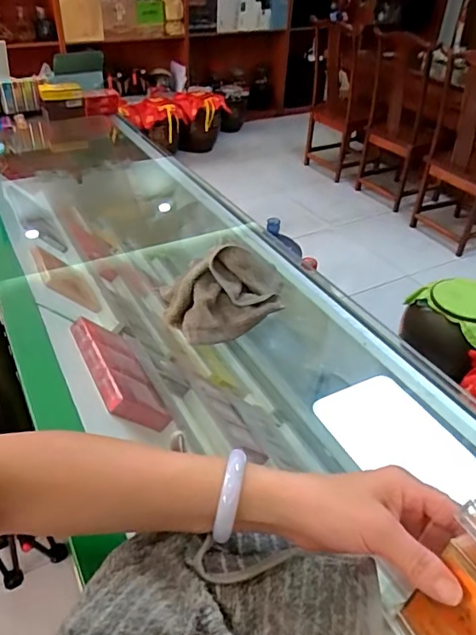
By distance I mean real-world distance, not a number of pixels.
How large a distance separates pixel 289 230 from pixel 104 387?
2.43 meters

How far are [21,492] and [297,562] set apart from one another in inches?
7.81

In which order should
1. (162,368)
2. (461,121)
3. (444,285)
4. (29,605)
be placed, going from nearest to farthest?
(162,368)
(29,605)
(444,285)
(461,121)

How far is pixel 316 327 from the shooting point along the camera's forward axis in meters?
1.66

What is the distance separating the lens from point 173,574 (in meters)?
0.34

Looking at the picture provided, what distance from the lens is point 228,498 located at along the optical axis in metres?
0.33

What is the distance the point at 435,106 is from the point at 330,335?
5.256 feet

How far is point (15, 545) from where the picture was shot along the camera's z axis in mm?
1272

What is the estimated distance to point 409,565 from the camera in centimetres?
29.2

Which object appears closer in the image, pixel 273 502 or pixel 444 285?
pixel 273 502

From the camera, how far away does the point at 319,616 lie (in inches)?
13.21

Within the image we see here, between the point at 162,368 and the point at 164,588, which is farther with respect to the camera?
the point at 162,368

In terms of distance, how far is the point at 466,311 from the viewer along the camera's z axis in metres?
1.59

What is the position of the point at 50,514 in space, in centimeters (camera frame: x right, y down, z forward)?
(-12.7, 13.3, 33.6)

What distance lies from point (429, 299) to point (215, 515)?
4.857ft

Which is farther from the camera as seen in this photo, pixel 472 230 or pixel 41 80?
pixel 472 230

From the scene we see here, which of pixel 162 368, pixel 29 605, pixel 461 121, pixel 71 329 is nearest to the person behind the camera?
pixel 71 329

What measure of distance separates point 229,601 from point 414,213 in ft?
8.88

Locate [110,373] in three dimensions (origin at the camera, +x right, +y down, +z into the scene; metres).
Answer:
(-0.150, 0.066, 0.578)

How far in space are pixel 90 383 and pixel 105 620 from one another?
40.5 centimetres

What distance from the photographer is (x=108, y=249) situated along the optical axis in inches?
47.10

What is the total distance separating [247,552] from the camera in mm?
365

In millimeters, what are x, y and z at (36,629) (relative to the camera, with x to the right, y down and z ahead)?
(-496, 763, 1231)
